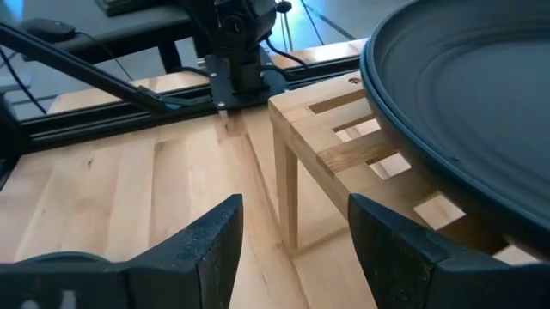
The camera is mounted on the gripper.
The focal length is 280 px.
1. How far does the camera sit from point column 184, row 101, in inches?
Somewhere near 17.4 in.
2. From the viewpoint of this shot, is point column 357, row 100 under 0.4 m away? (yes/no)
Yes
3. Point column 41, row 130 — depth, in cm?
43.8 cm from the camera.
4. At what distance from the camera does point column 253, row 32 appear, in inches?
It's 15.1 in away.
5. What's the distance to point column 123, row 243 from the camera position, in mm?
Maybe 294 mm.
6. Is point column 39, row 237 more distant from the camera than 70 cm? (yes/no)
No
